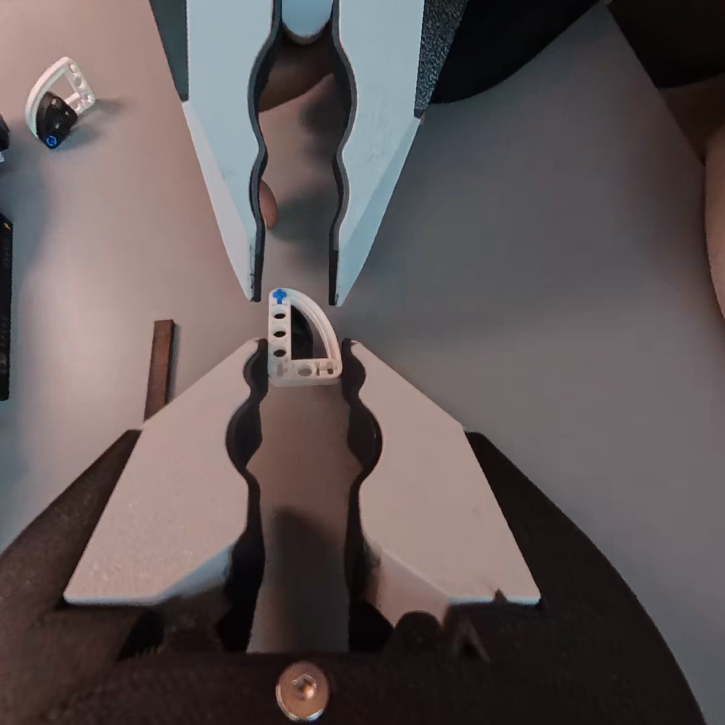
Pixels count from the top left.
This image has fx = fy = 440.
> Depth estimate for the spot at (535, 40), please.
23.7 centimeters from the camera.
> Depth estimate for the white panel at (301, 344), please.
15.3 centimeters from the camera.
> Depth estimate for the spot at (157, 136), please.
22.7 centimeters from the camera.
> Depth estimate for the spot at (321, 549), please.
14.2 centimeters from the camera.
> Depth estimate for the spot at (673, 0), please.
27.8 centimeters from the camera.
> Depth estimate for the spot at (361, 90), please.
14.2 centimeters from the camera.
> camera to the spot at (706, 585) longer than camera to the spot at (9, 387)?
no
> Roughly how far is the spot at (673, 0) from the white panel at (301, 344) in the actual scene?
They're about 29.4 centimeters apart.
